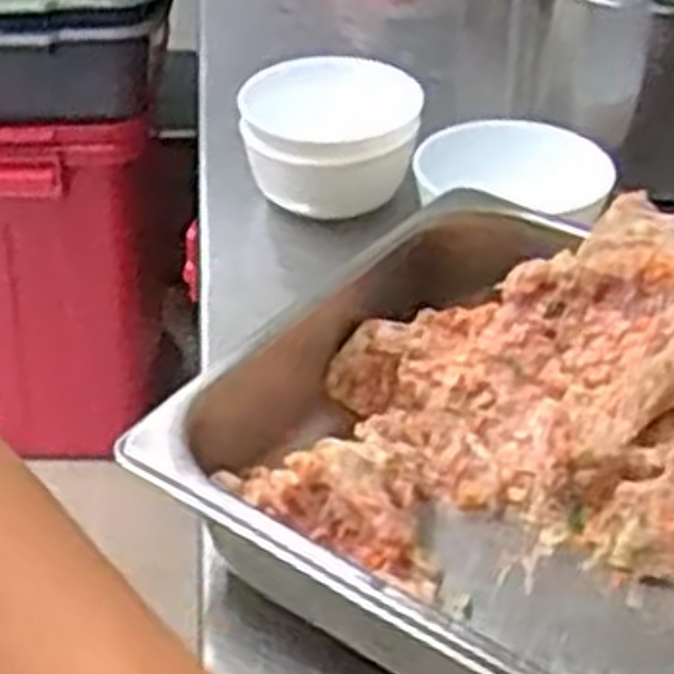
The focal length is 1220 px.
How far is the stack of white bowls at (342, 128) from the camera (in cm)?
73.5
